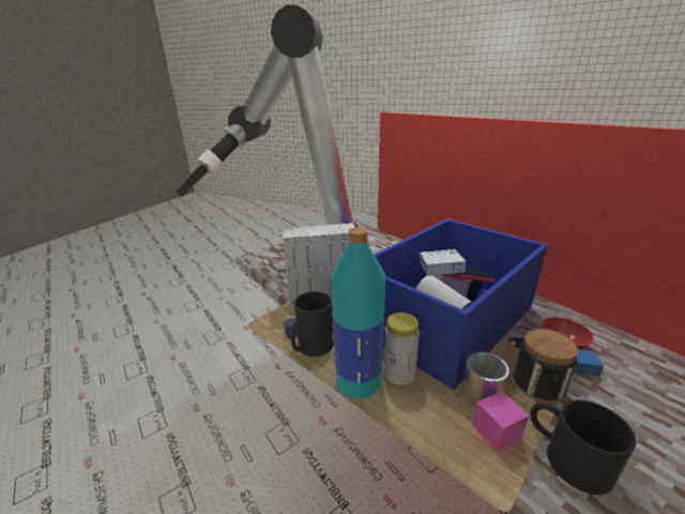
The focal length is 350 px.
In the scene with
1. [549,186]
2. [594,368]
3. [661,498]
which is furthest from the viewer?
[549,186]

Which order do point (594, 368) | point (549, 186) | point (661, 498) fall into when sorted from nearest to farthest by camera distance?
point (661, 498) → point (594, 368) → point (549, 186)

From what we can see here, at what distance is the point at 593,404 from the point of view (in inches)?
20.04

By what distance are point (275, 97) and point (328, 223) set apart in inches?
13.36

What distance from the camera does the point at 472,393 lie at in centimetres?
59.7

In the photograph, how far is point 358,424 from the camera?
136.6 centimetres

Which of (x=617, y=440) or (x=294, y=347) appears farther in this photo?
(x=294, y=347)

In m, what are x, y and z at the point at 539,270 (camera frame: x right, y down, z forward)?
(0.468, 0.032, 0.823)

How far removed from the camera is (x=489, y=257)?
90.8 centimetres

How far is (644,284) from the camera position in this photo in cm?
83.1

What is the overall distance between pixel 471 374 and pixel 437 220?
0.787 metres

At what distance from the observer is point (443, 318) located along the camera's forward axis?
1.987ft

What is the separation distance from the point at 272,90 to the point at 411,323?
0.643 m

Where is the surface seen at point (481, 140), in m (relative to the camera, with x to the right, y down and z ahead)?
(0.422, -0.353, 1.058)

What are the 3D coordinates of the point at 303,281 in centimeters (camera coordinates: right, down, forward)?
(-9.2, 5.7, 82.0)

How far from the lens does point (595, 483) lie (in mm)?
467

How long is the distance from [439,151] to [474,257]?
44.0 centimetres

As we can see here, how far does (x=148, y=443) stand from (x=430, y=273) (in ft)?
4.131

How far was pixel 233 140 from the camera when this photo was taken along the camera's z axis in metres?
0.965

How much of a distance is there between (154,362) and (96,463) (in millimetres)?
508

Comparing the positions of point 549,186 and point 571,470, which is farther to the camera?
point 549,186

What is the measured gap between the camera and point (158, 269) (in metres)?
2.589

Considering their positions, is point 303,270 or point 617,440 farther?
point 303,270
